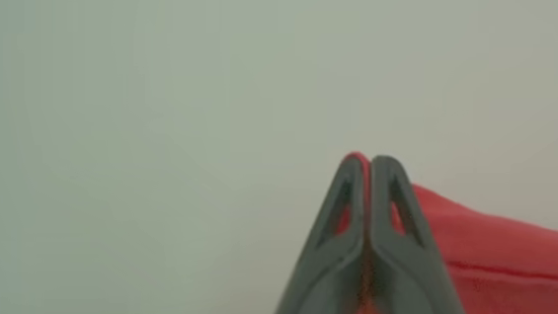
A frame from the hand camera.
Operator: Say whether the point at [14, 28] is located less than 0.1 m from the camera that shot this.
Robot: no
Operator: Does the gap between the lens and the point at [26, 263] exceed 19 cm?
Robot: yes
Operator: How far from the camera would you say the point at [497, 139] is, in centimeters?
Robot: approximately 30.4 cm
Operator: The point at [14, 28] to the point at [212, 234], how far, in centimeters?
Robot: approximately 15.7 cm
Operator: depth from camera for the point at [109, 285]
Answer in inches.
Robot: approximately 11.9 in
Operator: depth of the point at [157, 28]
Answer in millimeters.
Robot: approximately 286 mm
